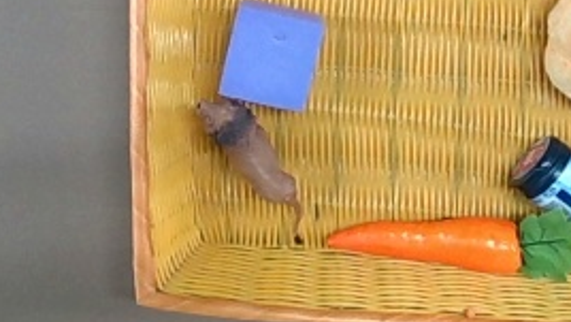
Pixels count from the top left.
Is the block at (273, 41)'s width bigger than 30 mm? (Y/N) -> Y.
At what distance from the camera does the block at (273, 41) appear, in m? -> 0.553 m.
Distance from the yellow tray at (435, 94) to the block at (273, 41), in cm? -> 13.7 cm.
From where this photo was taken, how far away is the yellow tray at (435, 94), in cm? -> 61.9 cm.
